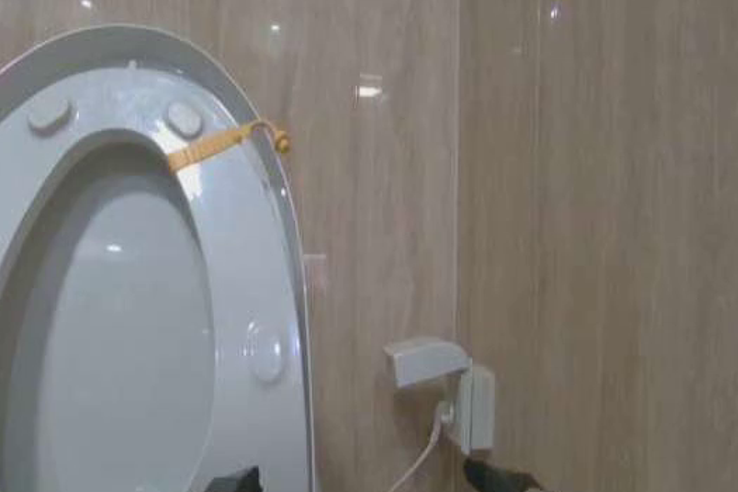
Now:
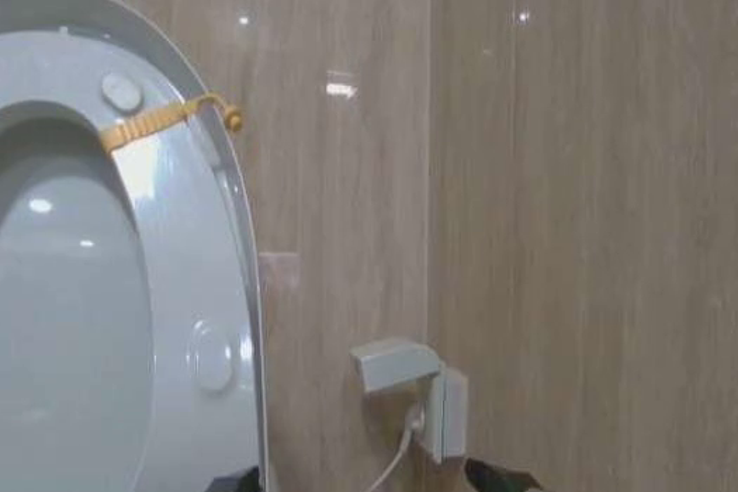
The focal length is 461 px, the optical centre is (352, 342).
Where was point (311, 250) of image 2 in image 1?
[346, 255]
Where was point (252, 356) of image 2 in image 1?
[300, 352]
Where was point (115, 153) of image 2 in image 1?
[180, 174]
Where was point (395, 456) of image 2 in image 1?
[425, 449]
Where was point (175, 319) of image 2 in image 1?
[233, 319]
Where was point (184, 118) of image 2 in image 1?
[239, 141]
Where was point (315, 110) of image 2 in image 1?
[350, 122]
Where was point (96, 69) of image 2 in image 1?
[162, 99]
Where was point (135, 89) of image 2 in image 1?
[196, 116]
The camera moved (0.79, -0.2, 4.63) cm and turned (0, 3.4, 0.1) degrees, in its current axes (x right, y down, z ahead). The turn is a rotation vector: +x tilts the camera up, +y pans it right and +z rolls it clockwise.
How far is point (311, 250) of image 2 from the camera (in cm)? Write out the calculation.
In image 1: (346, 255)
Lens distortion: small, but non-square pixels can throw off triangulation
Estimated depth: about 72.4 cm
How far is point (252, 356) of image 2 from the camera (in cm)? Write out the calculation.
In image 1: (300, 352)
Lens distortion: small
Without the rotation = (300, 352) rotated by (0, -3.4, -0.1) degrees = (272, 352)
Disparity in x = 272 - 252 = 20 px
Pixels from centre = 272 - 352 = -80 px
Depth = (focal length * move right - pixels from centre * move ahead) / disparity = (461 * 0.79 - (-80) * 4.63) / 20 = (364.19 - (-370.4)) / 20 = 734.59 / 20 = 36.7 cm
